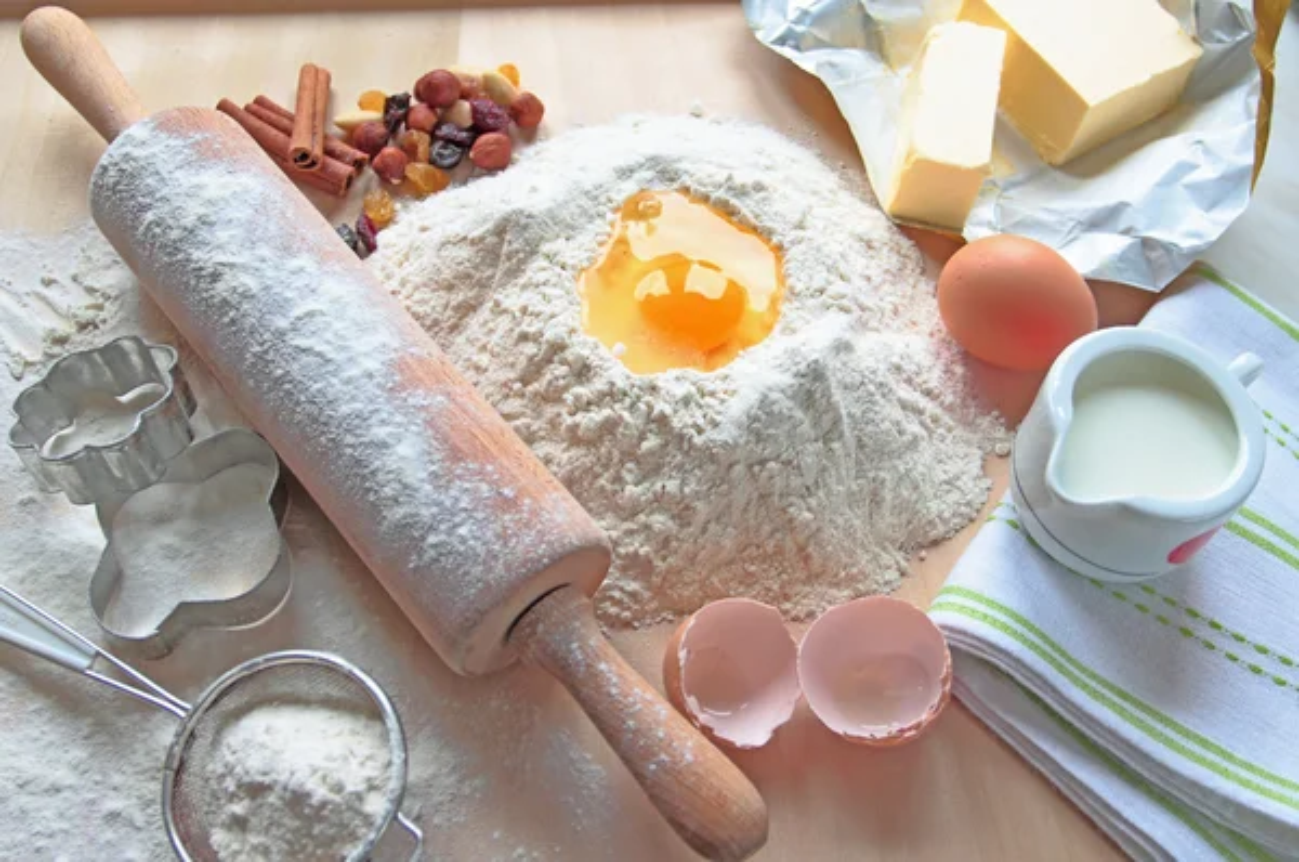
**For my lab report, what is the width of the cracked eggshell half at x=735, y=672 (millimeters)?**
42 millimetres

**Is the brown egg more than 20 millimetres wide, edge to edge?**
Yes

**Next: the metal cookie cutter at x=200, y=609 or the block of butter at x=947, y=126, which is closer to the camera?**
The metal cookie cutter

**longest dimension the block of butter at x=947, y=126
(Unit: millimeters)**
75 millimetres

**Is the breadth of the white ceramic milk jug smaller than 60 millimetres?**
No

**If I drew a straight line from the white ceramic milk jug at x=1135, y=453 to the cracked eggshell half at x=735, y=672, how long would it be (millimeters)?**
143 millimetres

